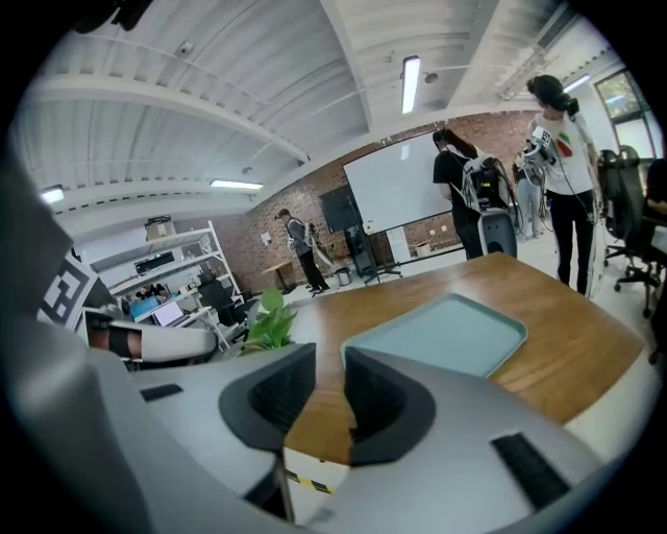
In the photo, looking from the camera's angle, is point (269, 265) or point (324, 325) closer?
point (324, 325)

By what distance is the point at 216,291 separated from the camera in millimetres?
2055

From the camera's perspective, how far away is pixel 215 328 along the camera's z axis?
1730 mm

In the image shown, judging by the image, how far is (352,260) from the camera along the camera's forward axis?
10.167 ft

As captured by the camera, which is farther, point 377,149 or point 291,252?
point 291,252

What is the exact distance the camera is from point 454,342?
0.253 metres

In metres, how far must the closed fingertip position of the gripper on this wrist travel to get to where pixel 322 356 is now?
0.314

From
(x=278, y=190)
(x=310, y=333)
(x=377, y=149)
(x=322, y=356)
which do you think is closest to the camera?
(x=322, y=356)

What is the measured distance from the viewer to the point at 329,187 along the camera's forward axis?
3.211 meters

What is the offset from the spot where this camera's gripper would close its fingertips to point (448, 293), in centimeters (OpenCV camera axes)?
(32.5, 2.4, 26.7)

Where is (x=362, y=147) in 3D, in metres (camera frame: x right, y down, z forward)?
(0.602, -2.444, 2.791)

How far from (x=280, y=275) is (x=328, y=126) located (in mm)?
3487

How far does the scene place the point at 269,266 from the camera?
4.222 meters

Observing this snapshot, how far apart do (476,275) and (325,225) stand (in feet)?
10.693

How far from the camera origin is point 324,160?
307.3 cm

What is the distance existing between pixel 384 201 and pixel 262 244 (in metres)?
3.535

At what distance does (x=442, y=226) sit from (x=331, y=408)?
3491mm

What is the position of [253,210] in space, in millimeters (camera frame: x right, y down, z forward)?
(-2166, -1520, 3921)

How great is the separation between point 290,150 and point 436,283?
327.1 cm

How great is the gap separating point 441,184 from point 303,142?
9.452 ft

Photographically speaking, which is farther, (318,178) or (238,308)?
(318,178)

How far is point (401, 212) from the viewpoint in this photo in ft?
5.234

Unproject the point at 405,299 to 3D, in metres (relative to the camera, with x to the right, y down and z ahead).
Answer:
(0.231, 0.108, 0.468)

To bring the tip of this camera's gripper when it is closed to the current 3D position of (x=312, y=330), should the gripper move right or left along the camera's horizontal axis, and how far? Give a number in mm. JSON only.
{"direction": "left", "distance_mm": 62}

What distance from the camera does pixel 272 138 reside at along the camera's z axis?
6.642 ft

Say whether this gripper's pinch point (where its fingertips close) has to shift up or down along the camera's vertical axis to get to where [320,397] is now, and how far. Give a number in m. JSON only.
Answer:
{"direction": "down", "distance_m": 0.201}

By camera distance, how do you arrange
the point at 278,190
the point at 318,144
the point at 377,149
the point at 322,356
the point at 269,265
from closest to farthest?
the point at 322,356 < the point at 377,149 < the point at 318,144 < the point at 278,190 < the point at 269,265
